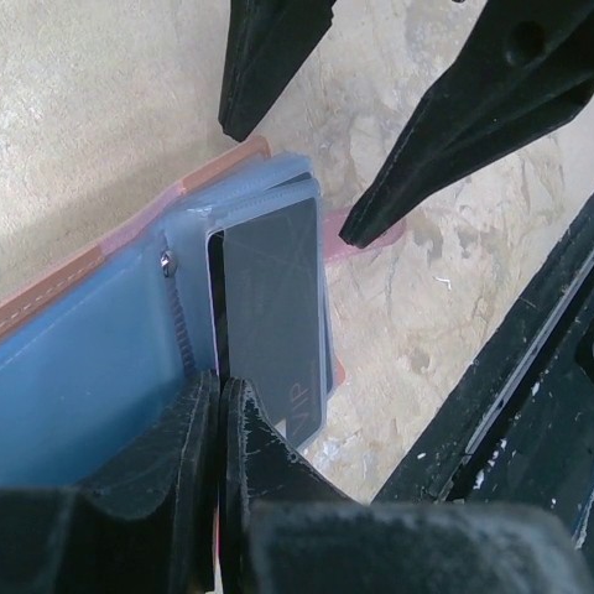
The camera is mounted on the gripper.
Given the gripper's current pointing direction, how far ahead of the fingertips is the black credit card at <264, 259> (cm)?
The black credit card at <264, 259>: 3 centimetres.
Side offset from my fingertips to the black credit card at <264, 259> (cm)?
1 centimetre to the right or so.
